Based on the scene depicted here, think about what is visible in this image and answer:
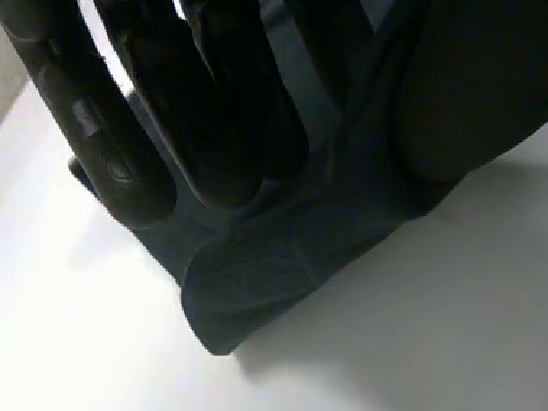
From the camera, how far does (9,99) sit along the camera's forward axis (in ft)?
1.838

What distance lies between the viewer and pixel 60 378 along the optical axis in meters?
0.231

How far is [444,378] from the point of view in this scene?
0.394 feet

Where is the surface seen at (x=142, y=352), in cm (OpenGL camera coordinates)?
(-4.6, -5.2, -20.1)

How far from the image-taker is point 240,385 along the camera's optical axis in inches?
6.28

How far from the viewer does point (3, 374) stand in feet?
0.890

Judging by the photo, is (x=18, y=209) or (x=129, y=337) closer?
(x=129, y=337)

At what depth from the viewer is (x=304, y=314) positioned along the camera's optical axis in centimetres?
15.8

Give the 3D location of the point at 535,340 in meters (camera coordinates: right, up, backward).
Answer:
(0.053, -0.027, -0.111)

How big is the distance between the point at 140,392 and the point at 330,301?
0.257ft

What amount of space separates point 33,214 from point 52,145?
0.067 m

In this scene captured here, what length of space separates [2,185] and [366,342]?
38.4cm

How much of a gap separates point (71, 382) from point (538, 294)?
179 millimetres

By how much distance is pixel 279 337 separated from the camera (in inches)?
6.27

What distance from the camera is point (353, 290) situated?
150mm

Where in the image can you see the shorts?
(288, 269)
